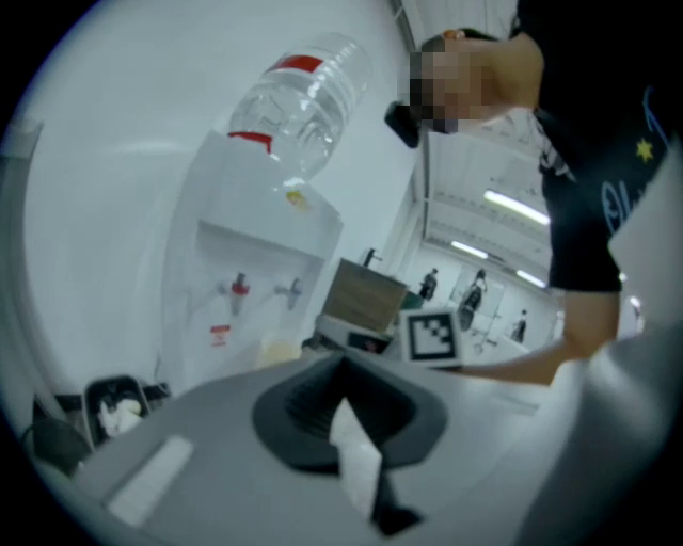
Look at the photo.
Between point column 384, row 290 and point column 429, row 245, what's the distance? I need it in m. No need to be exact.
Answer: 4.94 meters
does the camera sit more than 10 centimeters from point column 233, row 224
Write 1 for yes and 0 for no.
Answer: 1
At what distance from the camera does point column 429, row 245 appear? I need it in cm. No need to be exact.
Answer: 501 centimeters
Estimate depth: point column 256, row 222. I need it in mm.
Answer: 187 millimeters
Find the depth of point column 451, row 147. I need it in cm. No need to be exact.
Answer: 177 centimeters
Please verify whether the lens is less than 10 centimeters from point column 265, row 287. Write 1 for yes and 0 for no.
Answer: 0
